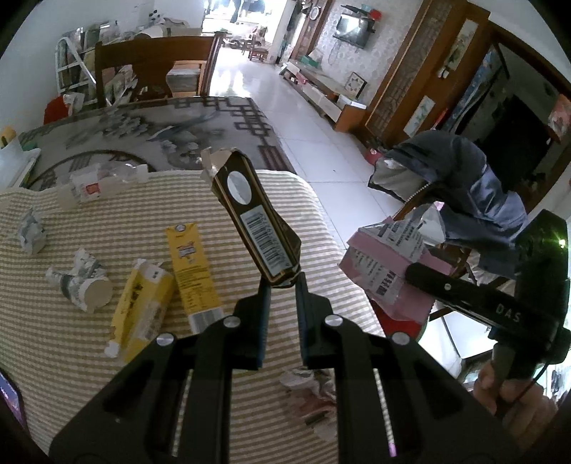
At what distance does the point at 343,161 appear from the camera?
2006mm

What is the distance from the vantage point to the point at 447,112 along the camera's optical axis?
1.39m

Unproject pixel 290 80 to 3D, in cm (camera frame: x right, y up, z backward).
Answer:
(10.3, 237.1, -309.2)

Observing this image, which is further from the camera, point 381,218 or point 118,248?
point 381,218

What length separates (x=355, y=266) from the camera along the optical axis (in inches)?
7.48

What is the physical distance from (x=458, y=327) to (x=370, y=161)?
1.84 metres

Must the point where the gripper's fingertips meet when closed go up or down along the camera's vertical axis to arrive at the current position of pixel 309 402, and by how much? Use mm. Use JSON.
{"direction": "down", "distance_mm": 149}

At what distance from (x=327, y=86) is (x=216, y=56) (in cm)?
238.4

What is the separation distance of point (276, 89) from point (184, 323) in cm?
331.9

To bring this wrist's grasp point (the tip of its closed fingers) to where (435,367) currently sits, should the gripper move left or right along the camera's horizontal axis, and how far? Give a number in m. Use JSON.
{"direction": "right", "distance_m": 0.048}

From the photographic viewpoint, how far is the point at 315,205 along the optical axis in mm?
398

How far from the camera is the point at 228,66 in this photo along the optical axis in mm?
3106

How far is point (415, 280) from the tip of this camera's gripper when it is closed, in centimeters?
10.6

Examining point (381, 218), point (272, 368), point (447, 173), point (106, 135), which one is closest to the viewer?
point (272, 368)

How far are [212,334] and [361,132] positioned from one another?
278.2cm

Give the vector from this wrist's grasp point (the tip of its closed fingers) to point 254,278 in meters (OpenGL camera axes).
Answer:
(-0.038, -0.037, -0.150)

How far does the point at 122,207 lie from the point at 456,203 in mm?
725

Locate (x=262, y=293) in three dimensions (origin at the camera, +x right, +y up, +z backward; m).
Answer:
(-0.010, -0.033, -0.101)

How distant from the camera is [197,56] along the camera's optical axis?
482 millimetres

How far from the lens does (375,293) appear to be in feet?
0.56

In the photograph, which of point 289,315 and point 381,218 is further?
point 381,218

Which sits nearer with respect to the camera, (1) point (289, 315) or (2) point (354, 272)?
(2) point (354, 272)

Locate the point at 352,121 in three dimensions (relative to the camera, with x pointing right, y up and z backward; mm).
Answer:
(817, 1234, -2351)

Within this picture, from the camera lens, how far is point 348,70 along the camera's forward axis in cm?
240.5

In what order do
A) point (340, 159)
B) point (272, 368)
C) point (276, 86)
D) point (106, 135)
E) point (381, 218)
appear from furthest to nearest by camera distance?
point (276, 86), point (340, 159), point (381, 218), point (106, 135), point (272, 368)

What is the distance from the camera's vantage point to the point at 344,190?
5.706 feet

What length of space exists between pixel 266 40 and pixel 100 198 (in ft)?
17.14
